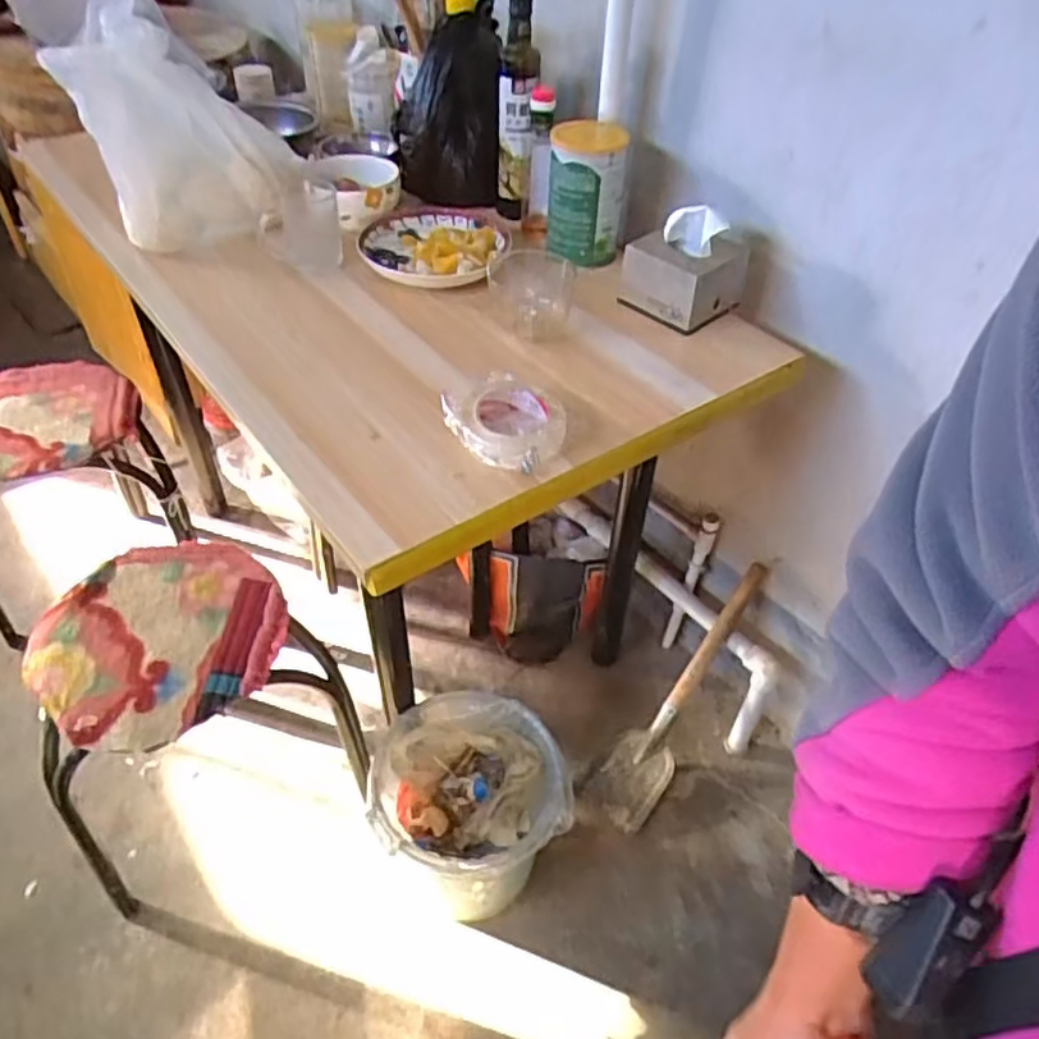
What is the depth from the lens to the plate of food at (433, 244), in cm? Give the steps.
Edge pixels: (358, 237), (508, 249)
Real size parallel to the image plane ≈ 20.0 cm
Size in pixels = sqrt((508 - 358)^2 + (249 - 237)^2) = 150 px
Focal length ≈ 800 px
Distance from the camera = focal length * real size / size in pixels = 800 * 20.0 / 150 = 106.7 cm
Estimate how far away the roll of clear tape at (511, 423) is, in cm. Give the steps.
Edge pixels: (444, 423), (566, 423)
Real size parallel to the image plane ≈ 12.5 cm
Size in pixels = 566 - 444 = 122 px
Distance from the camera = focal length * real size / size in pixels = 800 * 12.5 / 122 = 82.0 cm
